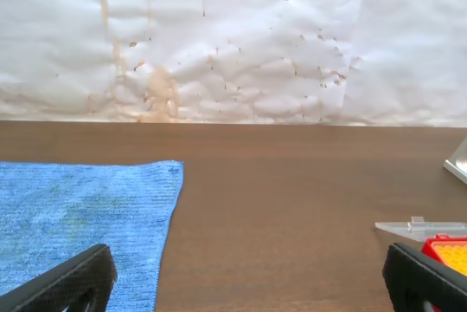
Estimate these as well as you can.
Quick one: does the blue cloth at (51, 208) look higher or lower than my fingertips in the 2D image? The blue cloth at (51, 208) is higher in the 2D image.
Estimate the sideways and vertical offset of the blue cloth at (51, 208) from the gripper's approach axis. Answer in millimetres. It's 259 mm left and 145 mm down in the gripper's frame.
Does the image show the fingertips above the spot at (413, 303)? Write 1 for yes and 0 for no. 1.
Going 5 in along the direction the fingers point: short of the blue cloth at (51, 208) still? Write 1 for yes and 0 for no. 1
